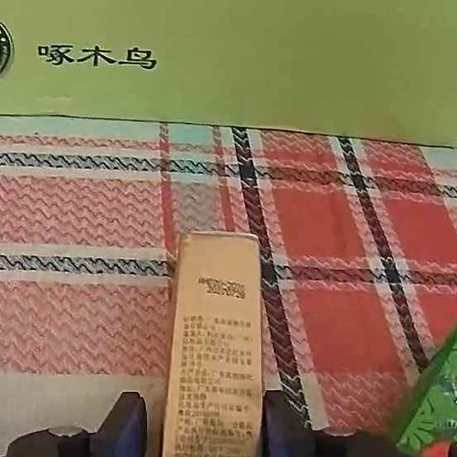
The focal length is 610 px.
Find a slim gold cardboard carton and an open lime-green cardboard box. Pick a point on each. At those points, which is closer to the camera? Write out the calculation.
Slim gold cardboard carton: at (213, 383), depth ≈ 14.2 cm
Open lime-green cardboard box: at (180, 45), depth ≈ 22.5 cm
Depths: 14.2 < 22.5
Answer: slim gold cardboard carton
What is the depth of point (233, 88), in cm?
24.5
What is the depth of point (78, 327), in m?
0.19
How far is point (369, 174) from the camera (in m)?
0.26
